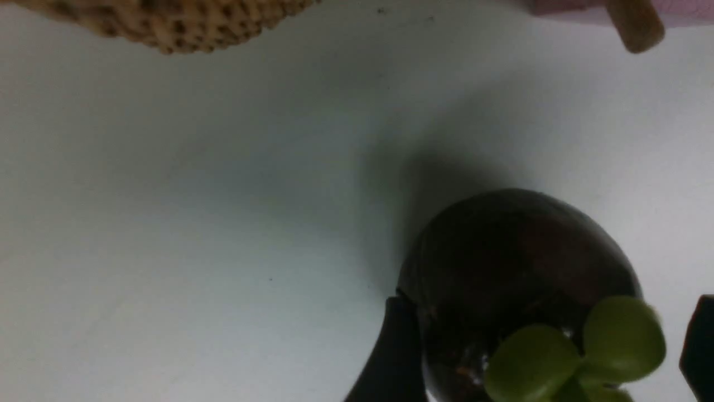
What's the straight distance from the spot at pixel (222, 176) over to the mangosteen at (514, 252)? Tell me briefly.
Looks like 8cm.
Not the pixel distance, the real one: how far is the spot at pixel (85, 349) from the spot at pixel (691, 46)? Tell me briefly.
About 21cm.
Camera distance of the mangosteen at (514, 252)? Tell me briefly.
Roughly 12cm.
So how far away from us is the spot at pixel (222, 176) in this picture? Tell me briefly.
I'd say 15cm.
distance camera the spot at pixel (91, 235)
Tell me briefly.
It's roughly 15cm from the lens.
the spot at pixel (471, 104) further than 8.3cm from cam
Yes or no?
yes
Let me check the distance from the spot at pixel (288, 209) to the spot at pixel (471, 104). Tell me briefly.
The distance is about 6cm.
